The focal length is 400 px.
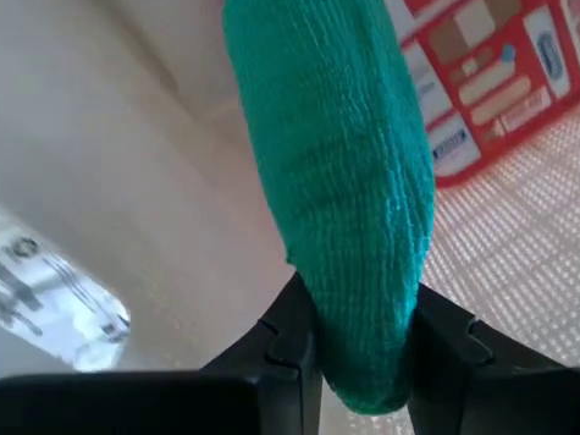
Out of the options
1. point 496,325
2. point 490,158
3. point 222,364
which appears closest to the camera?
point 222,364

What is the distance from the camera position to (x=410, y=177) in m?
0.082

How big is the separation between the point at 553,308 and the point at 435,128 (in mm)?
90

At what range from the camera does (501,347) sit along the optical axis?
6.1 cm

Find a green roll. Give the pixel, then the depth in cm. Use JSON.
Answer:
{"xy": [341, 180], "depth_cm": 8.2}

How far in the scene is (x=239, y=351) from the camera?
6.5 cm

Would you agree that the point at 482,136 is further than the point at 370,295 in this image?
Yes

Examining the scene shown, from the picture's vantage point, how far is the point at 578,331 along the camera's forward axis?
128mm

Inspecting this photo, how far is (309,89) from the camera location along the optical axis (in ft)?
0.278

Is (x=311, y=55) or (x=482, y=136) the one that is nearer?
(x=311, y=55)

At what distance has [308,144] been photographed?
0.281 feet

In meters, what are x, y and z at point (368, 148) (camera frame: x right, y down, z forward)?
(0.016, -0.014, 0.082)

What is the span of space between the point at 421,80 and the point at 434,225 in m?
0.075

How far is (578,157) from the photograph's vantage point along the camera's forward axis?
17.1 cm

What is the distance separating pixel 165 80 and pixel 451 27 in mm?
140

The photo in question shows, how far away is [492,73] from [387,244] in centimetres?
13.2

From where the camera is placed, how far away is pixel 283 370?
57 mm

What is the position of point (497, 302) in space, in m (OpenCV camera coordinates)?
(0.085, 0.035, 0.154)
